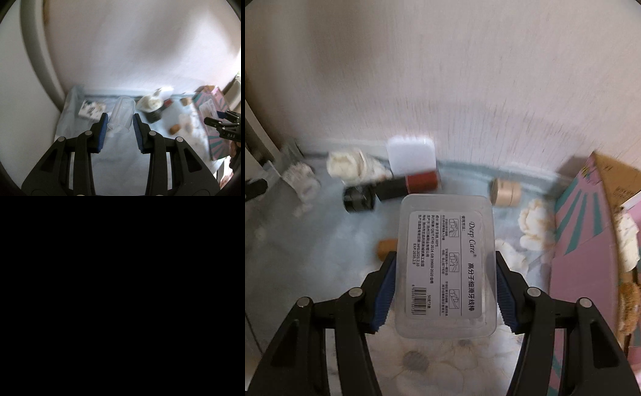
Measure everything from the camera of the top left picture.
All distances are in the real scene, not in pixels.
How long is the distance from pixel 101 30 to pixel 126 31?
45mm

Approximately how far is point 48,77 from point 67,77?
5.1cm

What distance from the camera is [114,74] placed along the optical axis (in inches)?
8.68

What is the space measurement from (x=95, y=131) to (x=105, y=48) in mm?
150

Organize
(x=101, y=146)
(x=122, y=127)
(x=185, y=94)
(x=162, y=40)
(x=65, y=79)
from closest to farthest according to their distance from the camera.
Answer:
(x=101, y=146) < (x=122, y=127) < (x=162, y=40) < (x=65, y=79) < (x=185, y=94)

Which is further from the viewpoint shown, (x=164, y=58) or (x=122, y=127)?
(x=164, y=58)

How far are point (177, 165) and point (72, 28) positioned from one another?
23.0cm

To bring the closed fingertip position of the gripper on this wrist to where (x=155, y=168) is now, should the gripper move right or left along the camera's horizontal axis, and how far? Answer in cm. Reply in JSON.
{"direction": "right", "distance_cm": 2.3}

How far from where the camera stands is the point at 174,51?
17.0cm

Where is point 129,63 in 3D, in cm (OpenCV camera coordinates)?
(2.1, -7.6, 19.8)

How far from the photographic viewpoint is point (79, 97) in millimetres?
264

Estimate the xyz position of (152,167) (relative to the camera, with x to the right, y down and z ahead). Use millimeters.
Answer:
(21, 46, 46)

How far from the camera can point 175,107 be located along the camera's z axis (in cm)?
30.4

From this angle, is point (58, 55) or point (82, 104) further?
point (82, 104)

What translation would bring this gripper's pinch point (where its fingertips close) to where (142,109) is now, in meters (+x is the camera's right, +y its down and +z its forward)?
(0.061, -0.003, 0.110)

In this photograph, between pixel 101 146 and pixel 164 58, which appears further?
pixel 164 58

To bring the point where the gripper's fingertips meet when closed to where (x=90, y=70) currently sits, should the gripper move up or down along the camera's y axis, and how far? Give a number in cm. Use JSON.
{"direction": "up", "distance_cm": 9.7}

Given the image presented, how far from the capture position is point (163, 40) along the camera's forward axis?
150 millimetres

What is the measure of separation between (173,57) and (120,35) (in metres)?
0.136

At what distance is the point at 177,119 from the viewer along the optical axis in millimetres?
280

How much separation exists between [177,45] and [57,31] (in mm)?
256

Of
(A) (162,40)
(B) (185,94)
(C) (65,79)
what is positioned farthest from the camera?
(B) (185,94)

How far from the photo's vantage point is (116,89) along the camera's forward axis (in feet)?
0.868

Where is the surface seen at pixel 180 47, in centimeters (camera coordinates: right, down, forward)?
(14.2, -11.7, 15.9)

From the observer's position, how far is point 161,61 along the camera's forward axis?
19.3 centimetres

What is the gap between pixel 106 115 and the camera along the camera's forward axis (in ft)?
0.365

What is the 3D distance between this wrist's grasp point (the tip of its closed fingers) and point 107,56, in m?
0.131
